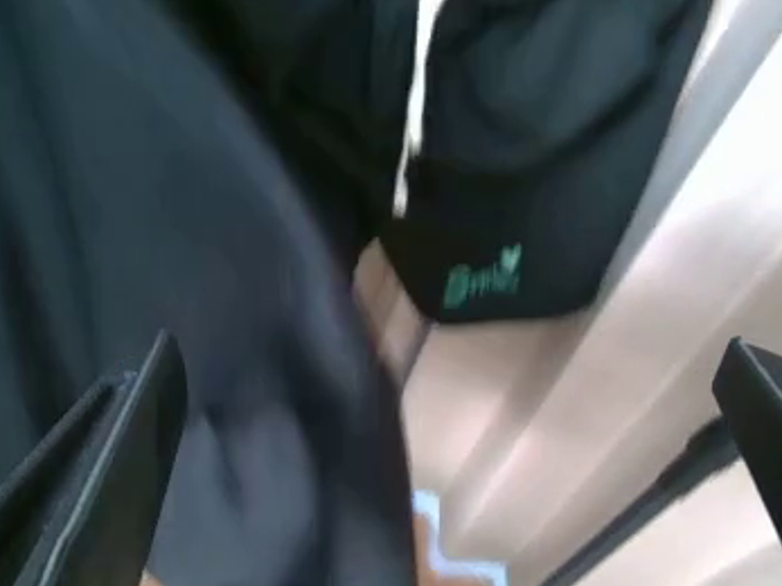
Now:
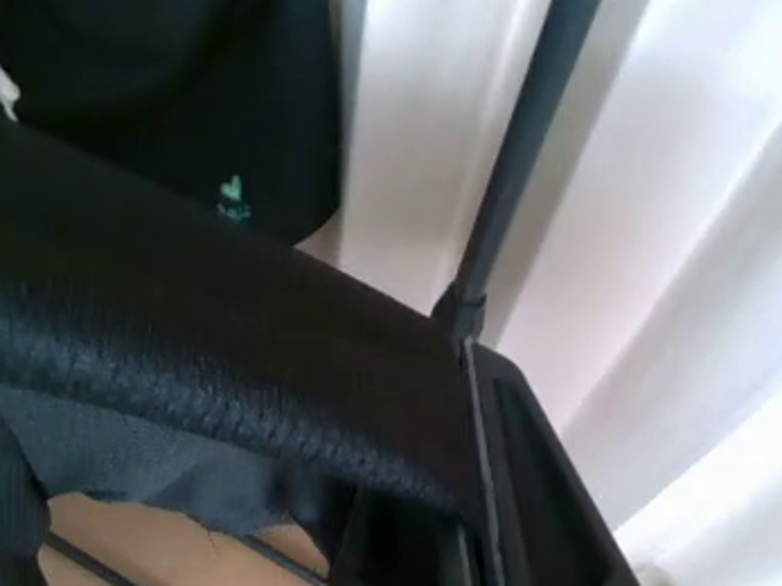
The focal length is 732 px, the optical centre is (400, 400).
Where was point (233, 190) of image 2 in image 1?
[511, 255]
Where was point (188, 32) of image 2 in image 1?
[560, 127]
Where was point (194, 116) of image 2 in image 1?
[523, 191]
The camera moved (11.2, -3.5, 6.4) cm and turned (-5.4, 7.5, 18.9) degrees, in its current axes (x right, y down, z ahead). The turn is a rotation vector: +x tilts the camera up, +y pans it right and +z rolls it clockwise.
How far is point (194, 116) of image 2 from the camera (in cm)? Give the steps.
Match in image 1: (523, 191)
Lens distortion: small
With the camera's turn undone = (523, 191) rotated by (5.4, -7.5, -18.9) degrees = (343, 103)
Parallax in x = 343 - 194 = 149 px
Pixels from centre = 343 - 400 = -57 px
Depth = (focal length × move right - pixels from centre × move ahead) / parallax = (732 × 11.2 - (-57) × 6.4) / 149 = (8198.4 - (-364.8)) / 149 = 8563.2 / 149 = 57.5 cm
